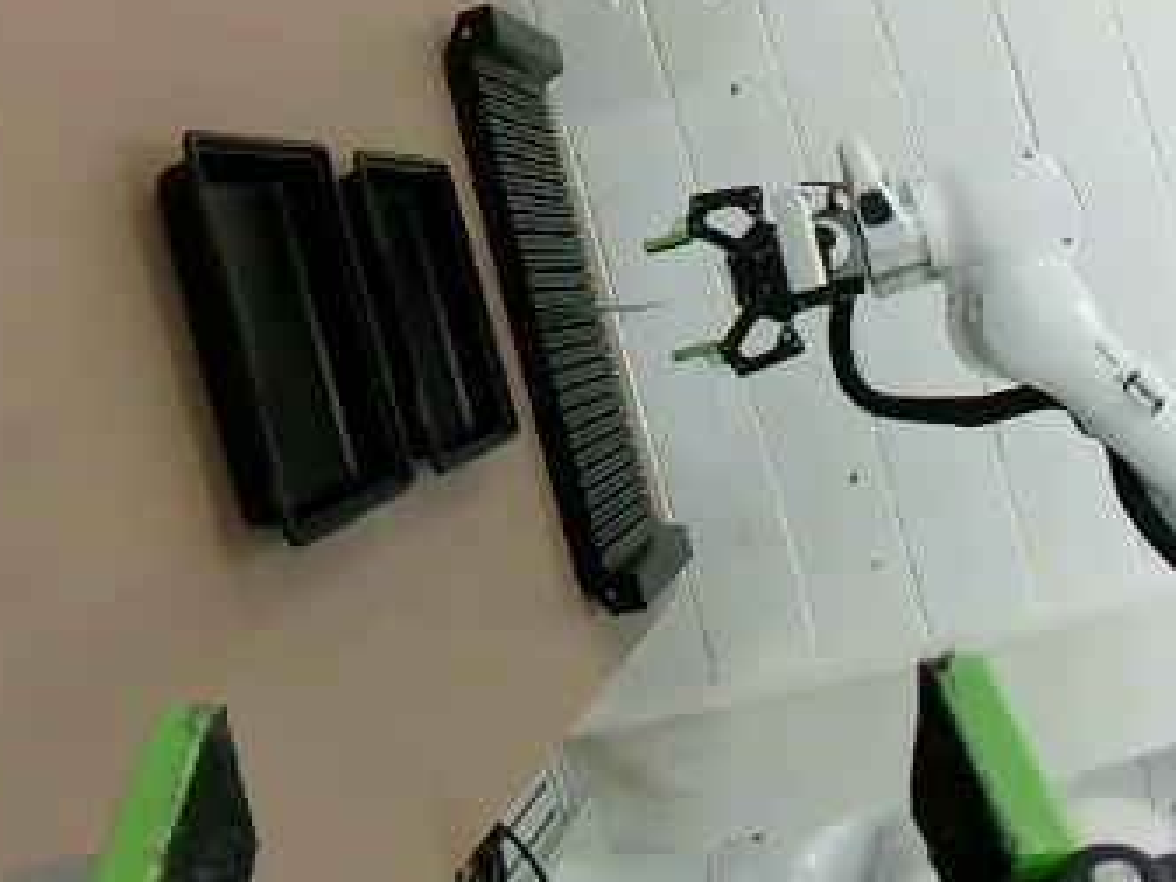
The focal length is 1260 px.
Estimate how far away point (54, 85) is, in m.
0.491
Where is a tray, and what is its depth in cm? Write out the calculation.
Pixel: (274, 222)
Opposite edges: (233, 137), (335, 529)
Apparent size = √((335 - 233)² + (529 - 137)²) = 405 px
Actual size ≈ 19.1 cm
Distance = focal length · actual size / apparent size = 1260 · 19.1 / 405 = 59.4 cm
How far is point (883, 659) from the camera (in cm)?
206.6
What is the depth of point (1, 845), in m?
0.353
